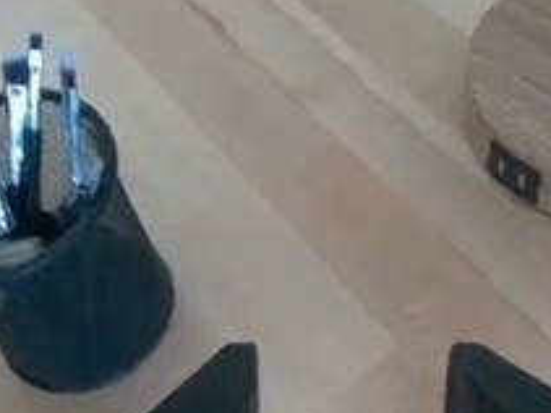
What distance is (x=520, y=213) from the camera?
1.258ft

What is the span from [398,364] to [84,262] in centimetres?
13.5

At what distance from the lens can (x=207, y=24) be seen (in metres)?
0.493

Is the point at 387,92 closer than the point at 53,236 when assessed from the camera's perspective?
No

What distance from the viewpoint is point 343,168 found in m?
0.416

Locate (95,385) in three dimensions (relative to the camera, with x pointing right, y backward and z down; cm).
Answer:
(-7.7, -36.2, 7.7)

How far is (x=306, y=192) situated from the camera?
411mm

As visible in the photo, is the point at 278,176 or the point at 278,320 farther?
the point at 278,176

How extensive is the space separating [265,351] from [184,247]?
0.071 m

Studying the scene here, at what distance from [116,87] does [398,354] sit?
0.224 meters

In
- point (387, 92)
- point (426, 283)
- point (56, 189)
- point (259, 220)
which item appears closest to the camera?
point (56, 189)

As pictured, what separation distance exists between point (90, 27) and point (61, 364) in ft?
0.778

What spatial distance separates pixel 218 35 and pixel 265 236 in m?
0.144

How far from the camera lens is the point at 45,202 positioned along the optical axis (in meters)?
0.318

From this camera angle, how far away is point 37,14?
1.719 ft

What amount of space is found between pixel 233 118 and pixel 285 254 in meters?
0.092

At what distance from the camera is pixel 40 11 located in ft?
1.723

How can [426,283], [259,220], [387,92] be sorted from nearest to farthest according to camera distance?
[426,283]
[259,220]
[387,92]

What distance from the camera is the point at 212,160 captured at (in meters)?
0.432

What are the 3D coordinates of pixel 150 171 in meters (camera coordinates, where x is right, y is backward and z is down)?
(-0.064, -0.435, -0.018)

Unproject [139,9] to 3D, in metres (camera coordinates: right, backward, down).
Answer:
(-0.080, -0.510, -0.116)

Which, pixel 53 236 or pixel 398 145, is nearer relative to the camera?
pixel 53 236

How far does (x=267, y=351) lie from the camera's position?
14.28 inches
